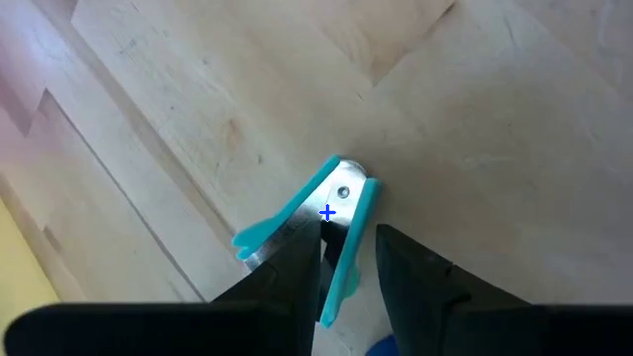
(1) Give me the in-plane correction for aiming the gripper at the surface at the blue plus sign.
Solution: left 0.3 in, up 0.3 in
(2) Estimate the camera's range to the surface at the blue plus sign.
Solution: 4.3 in
